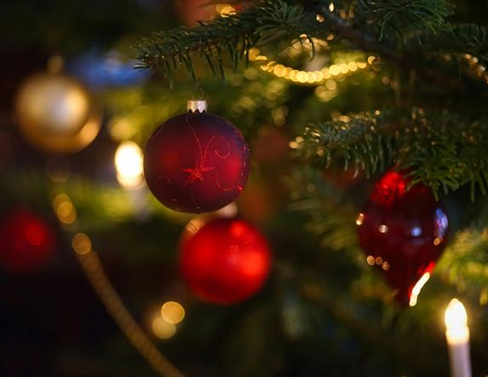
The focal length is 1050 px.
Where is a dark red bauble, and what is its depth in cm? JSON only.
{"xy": [402, 234], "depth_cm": 67.2}
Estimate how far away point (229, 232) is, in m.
0.837
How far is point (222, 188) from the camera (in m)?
0.636
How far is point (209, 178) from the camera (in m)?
0.632
